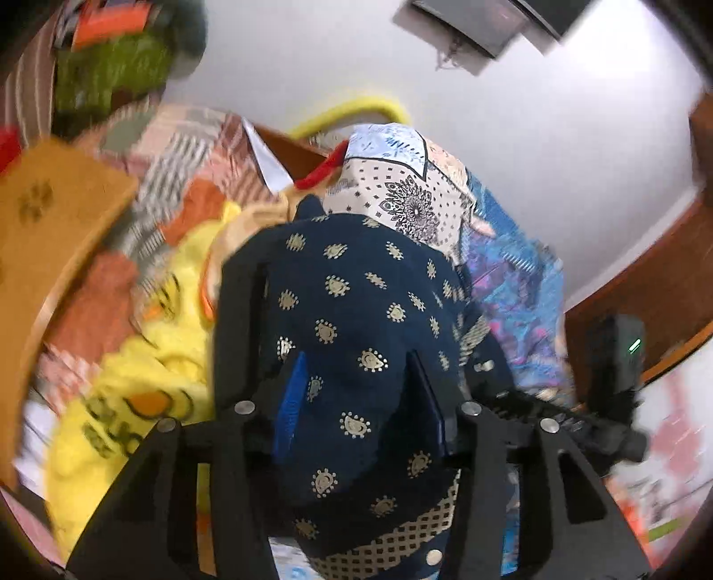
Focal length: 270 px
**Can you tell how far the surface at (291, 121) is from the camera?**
The depth is 103.5 centimetres.

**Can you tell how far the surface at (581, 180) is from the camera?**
The depth is 106.4 centimetres.

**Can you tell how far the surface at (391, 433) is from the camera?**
The depth is 9.5 centimetres.

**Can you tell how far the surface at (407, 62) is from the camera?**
The depth is 80.0 centimetres.

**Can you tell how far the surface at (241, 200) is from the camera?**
The depth is 50.7 centimetres.

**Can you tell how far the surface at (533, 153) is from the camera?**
The depth is 102.9 centimetres.

